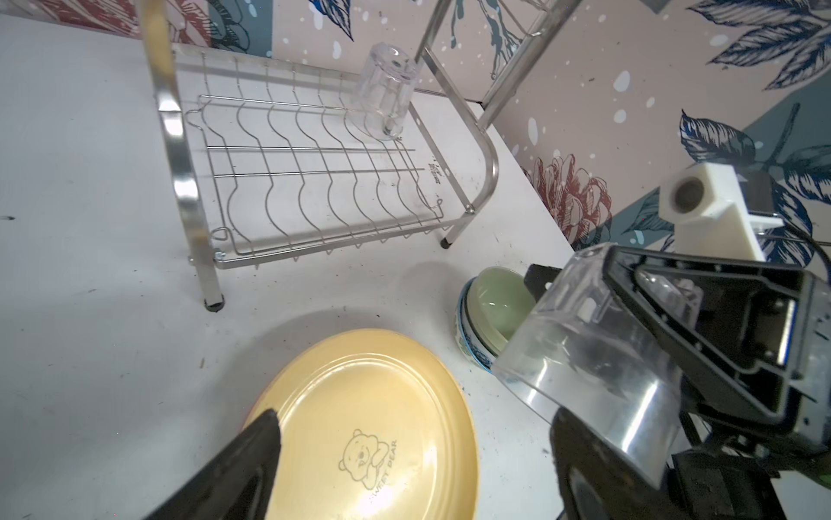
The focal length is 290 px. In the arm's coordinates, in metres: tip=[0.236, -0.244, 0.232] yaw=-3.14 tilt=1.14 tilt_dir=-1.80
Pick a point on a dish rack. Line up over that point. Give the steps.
Dish rack: at (269, 150)
Going straight down, the gripper lands at: (303, 455)
Offset right in the image ~ -0.105 m
Offset up in the image ~ 0.325 m
Image right, in the arm's axes = (cos(yaw), sin(yaw)) = (cos(-3.14), sin(-3.14)) = (-1.000, -0.002)
Image up, in the arm's axes = (-sin(yaw), cos(yaw)) = (0.002, -1.000)
Move = offset right * image right + offset up * image up = -0.105 * (-1.000, -0.002) + 0.325 * (0.002, -1.000) = (0.106, -0.325) m
Target = tip + move = (0.236, -0.244) + (0.106, -0.325) = (0.342, -0.569) m
Length of the move = sqrt(0.106**2 + (-0.325)**2) = 0.342 m
Already lined up (within 0.02 m)? 0.342 >= 0.02, so no
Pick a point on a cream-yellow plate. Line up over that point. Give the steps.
Cream-yellow plate: at (368, 401)
Going straight down, the gripper lands at: (303, 455)
Offset right in the image ~ 0.047 m
Offset up in the image ~ 0.039 m
Image right, in the arm's axes = (cos(yaw), sin(yaw)) = (cos(-3.14), sin(-3.14)) = (-1.000, -0.002)
Image up, in the arm's axes = (-sin(yaw), cos(yaw)) = (0.002, -1.000)
Move = offset right * image right + offset up * image up = 0.047 * (-1.000, -0.002) + 0.039 * (0.002, -1.000) = (-0.047, -0.039) m
Target = tip + move = (0.236, -0.244) + (-0.047, -0.039) = (0.189, -0.283) m
Length of the move = sqrt((-0.047)**2 + (-0.039)**2) = 0.061 m
Already lined up (within 0.02 m)? 0.061 >= 0.02, so no
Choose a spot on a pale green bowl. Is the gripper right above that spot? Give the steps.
Pale green bowl: at (500, 300)
Going straight down, the gripper lands at: (303, 455)
Offset right in the image ~ 0.208 m
Offset up in the image ~ 0.159 m
Image right, in the arm's axes = (cos(yaw), sin(yaw)) = (cos(-3.14), sin(-3.14)) = (-1.000, -0.002)
Image up, in the arm's axes = (-sin(yaw), cos(yaw)) = (0.002, -1.000)
Move = offset right * image right + offset up * image up = 0.208 * (-1.000, -0.002) + 0.159 * (0.002, -1.000) = (-0.208, -0.159) m
Target = tip + move = (0.236, -0.244) + (-0.208, -0.159) = (0.028, -0.403) m
Length of the move = sqrt((-0.208)**2 + (-0.159)**2) = 0.262 m
Lined up (within 0.02 m)? 0.262 >= 0.02, so no
